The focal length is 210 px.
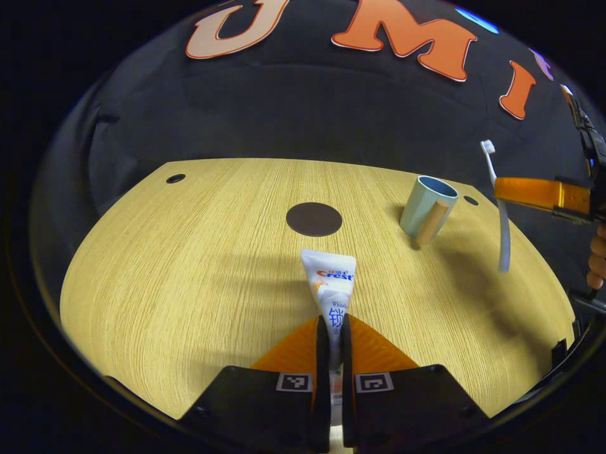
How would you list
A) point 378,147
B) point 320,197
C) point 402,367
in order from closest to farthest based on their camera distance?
point 402,367 → point 320,197 → point 378,147

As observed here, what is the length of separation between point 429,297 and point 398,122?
0.586 meters

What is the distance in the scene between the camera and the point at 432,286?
10.11 inches

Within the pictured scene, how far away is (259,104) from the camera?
1.645ft

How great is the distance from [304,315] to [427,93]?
2.369 feet

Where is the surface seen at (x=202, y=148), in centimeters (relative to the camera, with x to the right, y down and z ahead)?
(-37.5, -31.8, 61.7)

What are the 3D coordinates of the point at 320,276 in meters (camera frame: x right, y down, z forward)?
(0.012, 0.041, 0.143)

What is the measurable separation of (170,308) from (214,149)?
23.92 inches

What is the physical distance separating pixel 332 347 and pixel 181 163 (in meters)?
0.793

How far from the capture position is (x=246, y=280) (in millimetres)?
269

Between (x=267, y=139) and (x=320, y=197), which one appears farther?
(x=267, y=139)

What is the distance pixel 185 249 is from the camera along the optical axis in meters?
0.309

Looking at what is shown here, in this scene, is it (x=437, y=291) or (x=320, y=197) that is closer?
(x=437, y=291)

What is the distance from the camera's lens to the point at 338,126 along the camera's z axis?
0.555 metres

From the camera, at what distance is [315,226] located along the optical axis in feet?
1.187

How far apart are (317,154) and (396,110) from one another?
31.2 centimetres

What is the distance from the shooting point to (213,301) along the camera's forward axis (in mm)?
237

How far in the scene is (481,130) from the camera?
0.432m

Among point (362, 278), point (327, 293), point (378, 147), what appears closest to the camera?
point (327, 293)

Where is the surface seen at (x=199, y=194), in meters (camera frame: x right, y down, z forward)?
(-0.257, -0.090, 0.444)

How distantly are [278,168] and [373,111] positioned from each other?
356 millimetres

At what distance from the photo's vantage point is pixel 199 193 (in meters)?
0.447

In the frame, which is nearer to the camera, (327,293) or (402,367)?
(402,367)
